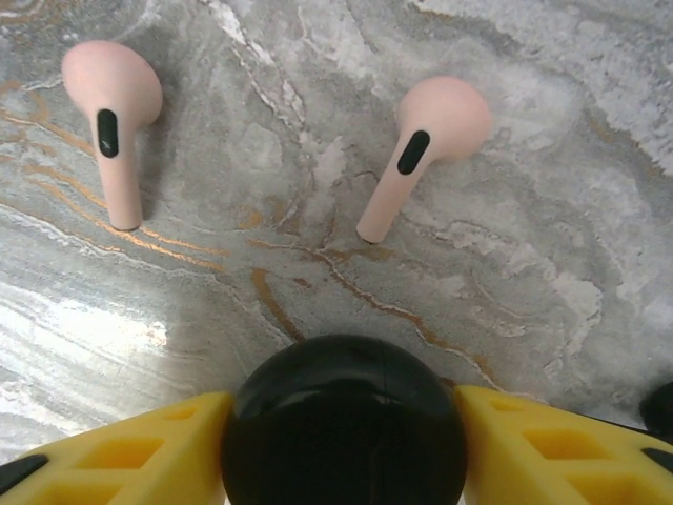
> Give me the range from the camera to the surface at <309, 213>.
84 millimeters
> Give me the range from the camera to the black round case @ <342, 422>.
71 millimeters
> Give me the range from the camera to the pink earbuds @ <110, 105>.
68 millimeters
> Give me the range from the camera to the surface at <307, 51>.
76 millimeters
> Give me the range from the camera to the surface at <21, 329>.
90 millimeters
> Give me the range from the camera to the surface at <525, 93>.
78 millimeters
